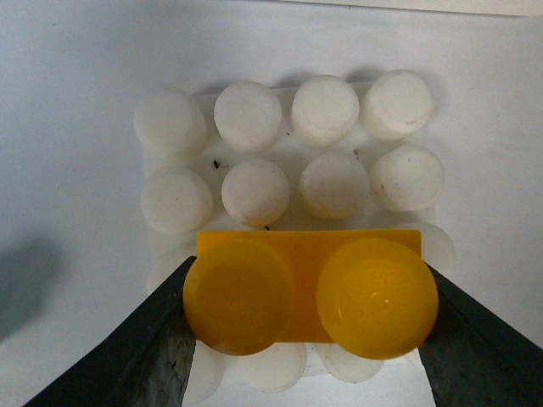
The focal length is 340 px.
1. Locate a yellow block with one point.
x=309, y=253
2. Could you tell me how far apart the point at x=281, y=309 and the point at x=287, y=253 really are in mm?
19 millimetres.
